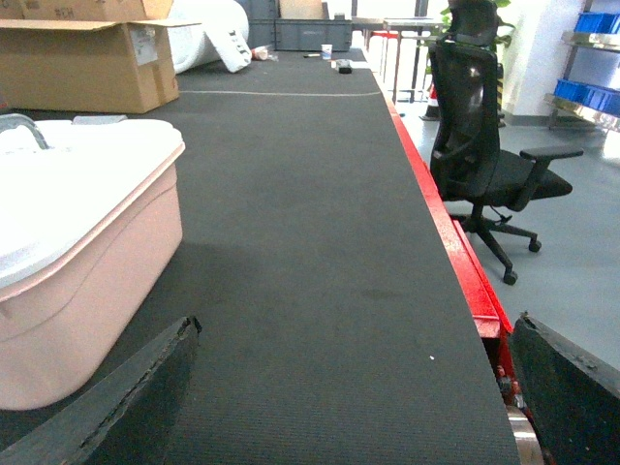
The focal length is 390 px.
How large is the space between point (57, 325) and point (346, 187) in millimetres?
528

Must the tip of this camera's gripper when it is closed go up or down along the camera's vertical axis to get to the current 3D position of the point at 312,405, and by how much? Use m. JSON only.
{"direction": "down", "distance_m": 0.118}

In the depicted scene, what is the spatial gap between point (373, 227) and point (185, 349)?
510 millimetres

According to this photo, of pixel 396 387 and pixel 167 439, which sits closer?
pixel 167 439

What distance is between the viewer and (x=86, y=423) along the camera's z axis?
0.066 m

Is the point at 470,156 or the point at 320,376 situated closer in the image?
the point at 320,376

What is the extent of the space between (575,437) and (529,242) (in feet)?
7.361

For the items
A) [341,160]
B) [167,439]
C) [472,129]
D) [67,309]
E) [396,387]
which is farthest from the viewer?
[472,129]

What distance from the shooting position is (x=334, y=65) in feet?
7.050

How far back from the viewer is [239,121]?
1.101 m

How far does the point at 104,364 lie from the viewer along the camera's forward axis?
0.356m

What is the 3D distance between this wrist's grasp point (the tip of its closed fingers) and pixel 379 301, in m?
0.346

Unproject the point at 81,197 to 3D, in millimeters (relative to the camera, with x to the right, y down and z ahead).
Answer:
(-181, -34, 300)

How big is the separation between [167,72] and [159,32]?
0.117 m

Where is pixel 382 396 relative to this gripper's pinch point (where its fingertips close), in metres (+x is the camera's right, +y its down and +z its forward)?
(0.050, 0.113, 0.234)

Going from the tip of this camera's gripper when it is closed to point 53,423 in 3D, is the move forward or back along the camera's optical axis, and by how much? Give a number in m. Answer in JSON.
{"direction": "back", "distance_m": 0.034}

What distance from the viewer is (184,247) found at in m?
0.532

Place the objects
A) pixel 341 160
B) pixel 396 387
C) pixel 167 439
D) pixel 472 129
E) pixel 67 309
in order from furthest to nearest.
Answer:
1. pixel 472 129
2. pixel 341 160
3. pixel 396 387
4. pixel 67 309
5. pixel 167 439

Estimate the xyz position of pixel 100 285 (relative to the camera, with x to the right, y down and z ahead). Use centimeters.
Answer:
(-18.0, 3.8, 32.5)

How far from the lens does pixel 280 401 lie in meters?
0.332

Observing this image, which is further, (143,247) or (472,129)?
(472,129)

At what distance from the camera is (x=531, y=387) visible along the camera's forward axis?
0.094 metres

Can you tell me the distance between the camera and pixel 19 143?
0.388 metres

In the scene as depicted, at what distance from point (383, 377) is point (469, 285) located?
7.28 inches

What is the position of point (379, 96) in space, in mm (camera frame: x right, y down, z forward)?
(237, -529, 1416)

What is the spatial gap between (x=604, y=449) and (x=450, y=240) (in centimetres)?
50.4

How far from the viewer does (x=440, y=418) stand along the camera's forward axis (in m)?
0.320
